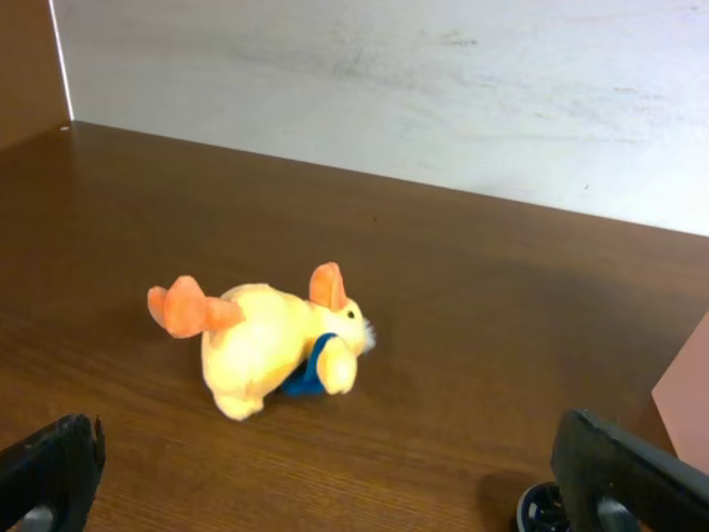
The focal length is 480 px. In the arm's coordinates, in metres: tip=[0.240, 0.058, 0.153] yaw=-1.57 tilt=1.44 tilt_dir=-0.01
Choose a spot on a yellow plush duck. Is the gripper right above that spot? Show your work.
Yellow plush duck: pixel (285, 342)
Going straight down, the gripper lands: below the image
Offset right in the image: about -0.015 m
Offset up in the image: about 0.148 m
Image right, in the arm's axes = (cos(yaw), sin(yaw)) = (cos(-1.57), sin(-1.57)) = (0.001, -1.000)
Image up, in the arm's axes = (-sin(yaw), cos(yaw)) = (1.000, 0.001)
Move = offset right * image right + offset up * image up = -0.015 * (0.001, -1.000) + 0.148 * (1.000, 0.001) = (0.148, 0.015) m
Goal = tip + move = (0.240, 0.058) + (0.148, 0.015) = (0.388, 0.073) m
Distance to move = sqrt(0.148^2 + 0.015^2) = 0.149 m
Lined up (within 0.02 m)? 0.149 >= 0.02, so no
